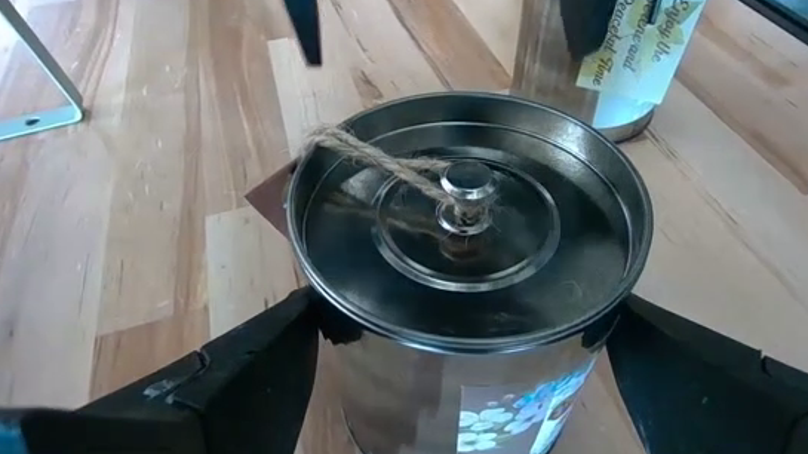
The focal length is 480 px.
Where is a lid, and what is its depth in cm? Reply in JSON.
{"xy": [479, 273], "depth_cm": 9.5}
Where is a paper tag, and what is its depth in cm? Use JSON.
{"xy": [630, 67], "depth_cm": 19.7}
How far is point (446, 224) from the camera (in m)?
0.101
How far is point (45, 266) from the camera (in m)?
0.211
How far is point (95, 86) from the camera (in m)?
0.297
